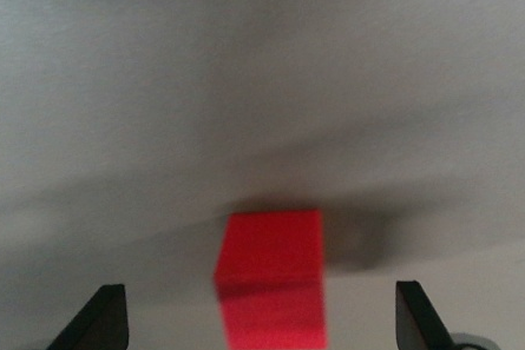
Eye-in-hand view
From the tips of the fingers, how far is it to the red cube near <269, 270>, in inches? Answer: 0.7 in
